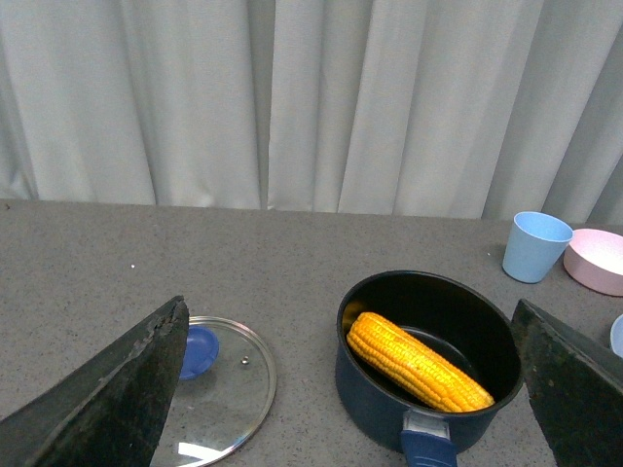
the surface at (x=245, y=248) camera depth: 0.59 meters.
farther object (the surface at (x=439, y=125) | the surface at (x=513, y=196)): The surface at (x=513, y=196).
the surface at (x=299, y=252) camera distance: 0.59 meters.
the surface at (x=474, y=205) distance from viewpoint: 0.71 meters.
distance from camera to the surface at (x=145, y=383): 0.08 meters.
